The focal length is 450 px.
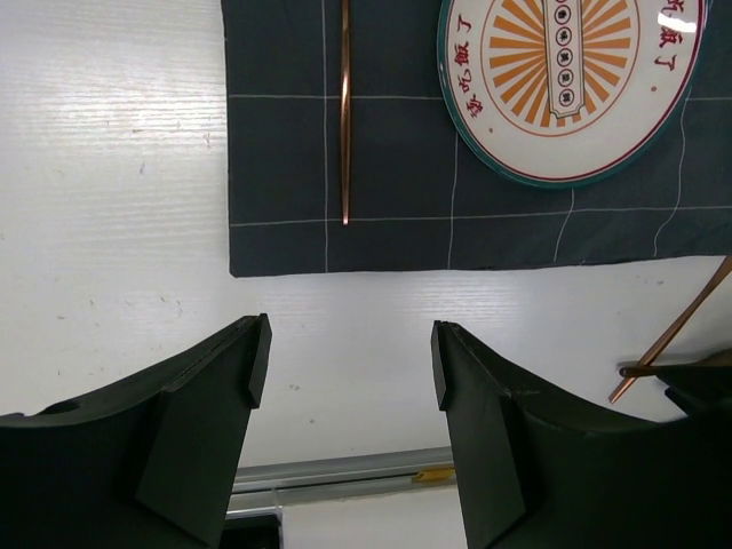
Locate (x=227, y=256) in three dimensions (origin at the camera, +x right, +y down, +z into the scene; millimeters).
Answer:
(-107, -17, 345)

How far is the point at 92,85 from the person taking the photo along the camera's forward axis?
0.953ft

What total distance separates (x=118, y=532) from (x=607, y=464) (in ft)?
0.244

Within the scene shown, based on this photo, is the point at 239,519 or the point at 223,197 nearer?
the point at 223,197

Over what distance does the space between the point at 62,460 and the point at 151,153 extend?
0.299m

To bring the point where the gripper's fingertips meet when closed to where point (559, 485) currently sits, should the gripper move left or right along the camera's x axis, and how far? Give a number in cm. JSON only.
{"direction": "right", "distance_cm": 3.1}

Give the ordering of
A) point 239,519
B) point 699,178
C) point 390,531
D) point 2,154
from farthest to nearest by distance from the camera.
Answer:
point 390,531
point 239,519
point 699,178
point 2,154

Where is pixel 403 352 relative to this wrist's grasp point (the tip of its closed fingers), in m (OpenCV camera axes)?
(0.039, 0.049, 0.250)

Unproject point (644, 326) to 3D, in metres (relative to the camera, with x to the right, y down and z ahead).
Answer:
(0.272, 0.047, 0.435)

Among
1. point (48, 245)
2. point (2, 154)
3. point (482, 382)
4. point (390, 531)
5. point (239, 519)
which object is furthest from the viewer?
point (390, 531)

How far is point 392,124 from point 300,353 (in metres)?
0.201

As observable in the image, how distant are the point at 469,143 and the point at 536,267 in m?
0.129

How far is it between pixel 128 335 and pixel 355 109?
0.248m

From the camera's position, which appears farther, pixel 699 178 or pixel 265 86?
pixel 699 178

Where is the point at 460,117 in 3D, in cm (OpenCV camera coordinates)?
(6.8, -11.6, 32.1)

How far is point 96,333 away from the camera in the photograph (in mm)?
349

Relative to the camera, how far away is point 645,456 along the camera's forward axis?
0.043 m

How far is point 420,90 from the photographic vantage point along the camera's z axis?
12.64 inches

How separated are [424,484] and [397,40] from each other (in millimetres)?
406

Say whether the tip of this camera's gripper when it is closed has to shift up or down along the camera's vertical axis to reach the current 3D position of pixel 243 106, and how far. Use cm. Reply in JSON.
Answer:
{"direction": "up", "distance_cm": 13.2}

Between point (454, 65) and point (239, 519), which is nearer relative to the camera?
point (454, 65)

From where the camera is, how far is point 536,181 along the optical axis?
0.343 m

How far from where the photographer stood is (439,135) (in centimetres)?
33.2

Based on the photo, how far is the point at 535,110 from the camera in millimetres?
335

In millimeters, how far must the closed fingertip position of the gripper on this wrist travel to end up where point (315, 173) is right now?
203

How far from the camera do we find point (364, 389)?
407 mm

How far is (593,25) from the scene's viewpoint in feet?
1.063
